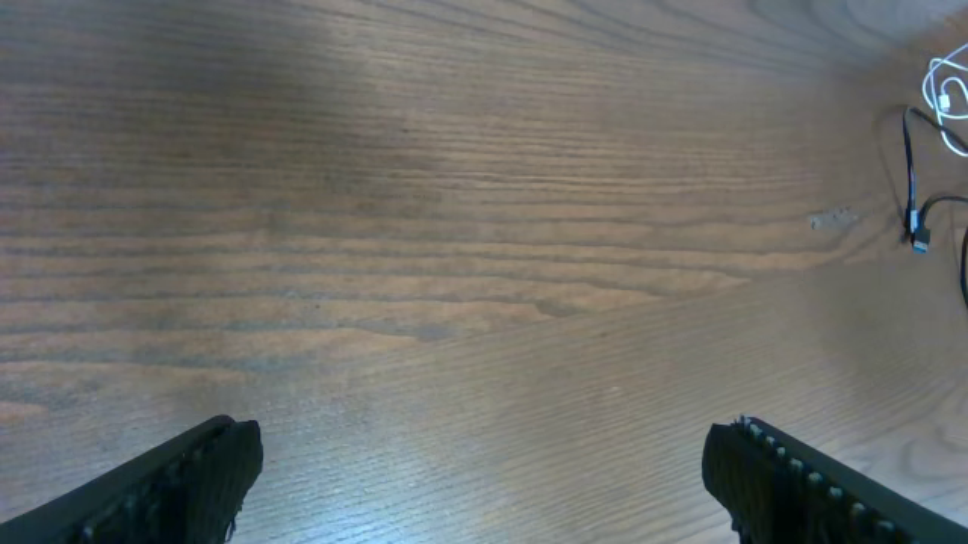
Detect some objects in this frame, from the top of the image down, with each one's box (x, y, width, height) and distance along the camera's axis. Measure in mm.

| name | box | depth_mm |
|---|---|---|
| white cable | [921, 44, 47, 113] | 607 |
| black USB cable | [901, 107, 67, 200] | 539 |

